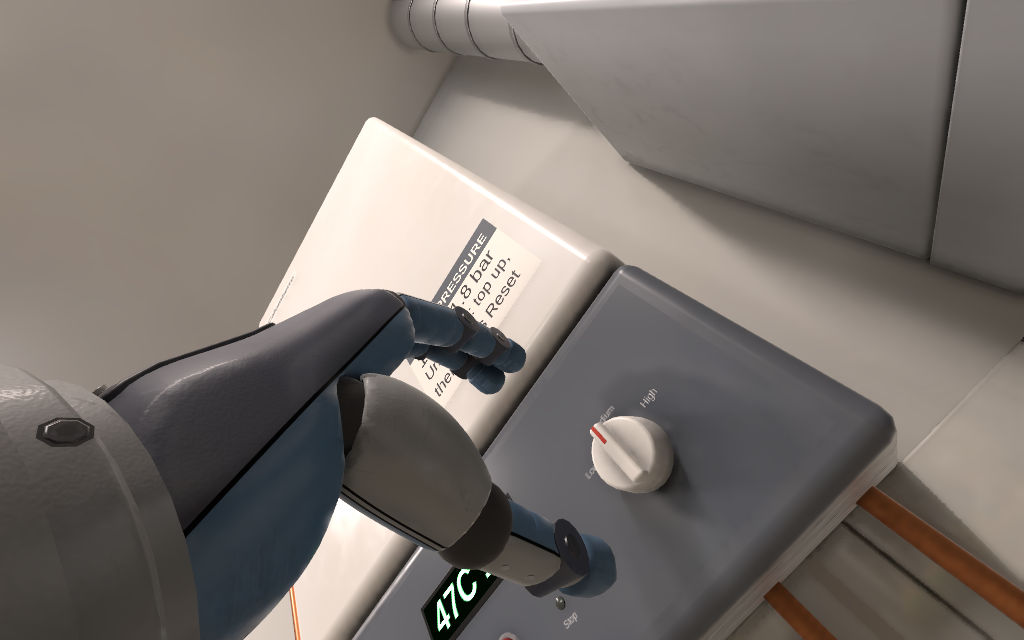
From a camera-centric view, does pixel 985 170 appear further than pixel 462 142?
No

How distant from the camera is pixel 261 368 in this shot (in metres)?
0.065

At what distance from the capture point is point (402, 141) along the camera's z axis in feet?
1.676

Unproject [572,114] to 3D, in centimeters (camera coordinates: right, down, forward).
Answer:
(11.5, -39.2, 76.7)

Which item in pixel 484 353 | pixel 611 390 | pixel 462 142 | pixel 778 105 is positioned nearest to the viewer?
pixel 484 353

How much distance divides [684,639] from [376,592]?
0.236 meters

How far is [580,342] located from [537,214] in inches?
4.48

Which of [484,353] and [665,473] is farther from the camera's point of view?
[665,473]

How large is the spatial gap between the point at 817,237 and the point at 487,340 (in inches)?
17.65

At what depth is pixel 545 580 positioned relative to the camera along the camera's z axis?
3.94 inches

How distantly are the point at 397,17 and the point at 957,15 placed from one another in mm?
1159

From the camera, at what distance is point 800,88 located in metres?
0.270

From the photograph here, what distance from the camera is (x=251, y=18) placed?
3.054 feet

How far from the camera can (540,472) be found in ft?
0.775

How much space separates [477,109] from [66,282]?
1114mm

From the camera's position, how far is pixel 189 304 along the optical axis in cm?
116.5

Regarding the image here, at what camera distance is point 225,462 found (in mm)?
53

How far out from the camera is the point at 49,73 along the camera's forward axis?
82.2cm

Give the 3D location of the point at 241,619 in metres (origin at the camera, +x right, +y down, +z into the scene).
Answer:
(-0.035, 0.039, 0.052)

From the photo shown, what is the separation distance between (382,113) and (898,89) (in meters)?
1.209

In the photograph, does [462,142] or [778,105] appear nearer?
[778,105]

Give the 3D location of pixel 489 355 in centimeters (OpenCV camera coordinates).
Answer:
(-0.9, 1.5, 16.7)

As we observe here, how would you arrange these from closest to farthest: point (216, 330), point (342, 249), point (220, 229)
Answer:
point (342, 249)
point (220, 229)
point (216, 330)
